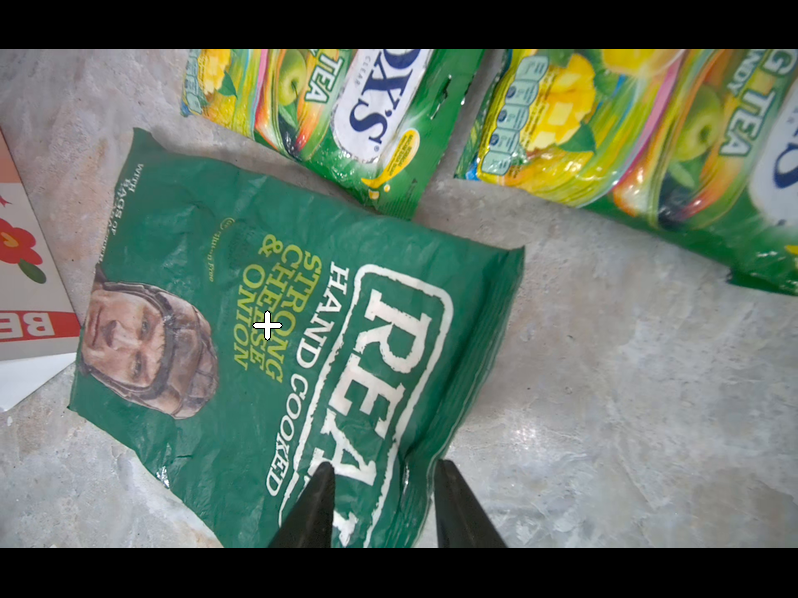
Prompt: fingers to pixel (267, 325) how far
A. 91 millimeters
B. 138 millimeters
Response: A

